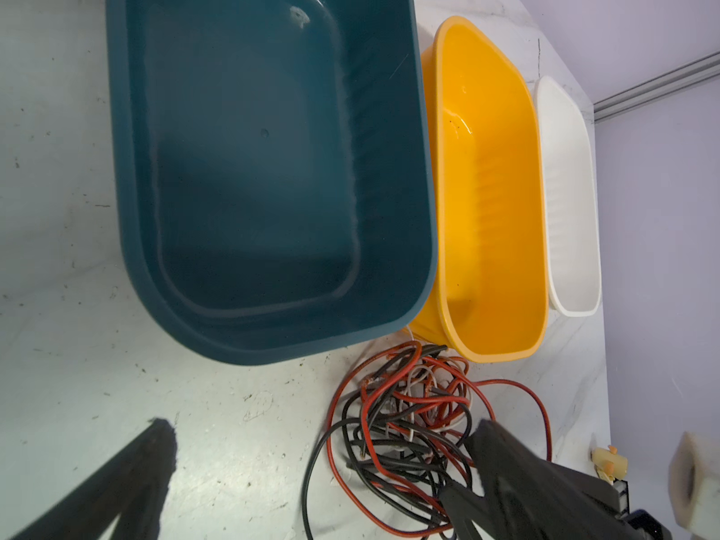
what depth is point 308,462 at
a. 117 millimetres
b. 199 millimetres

b

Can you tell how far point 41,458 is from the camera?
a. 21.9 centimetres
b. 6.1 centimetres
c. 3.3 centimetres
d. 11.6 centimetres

d

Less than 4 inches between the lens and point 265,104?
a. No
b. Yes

a

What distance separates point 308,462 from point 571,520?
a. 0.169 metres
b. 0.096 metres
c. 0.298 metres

a

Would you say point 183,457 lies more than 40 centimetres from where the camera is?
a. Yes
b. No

b

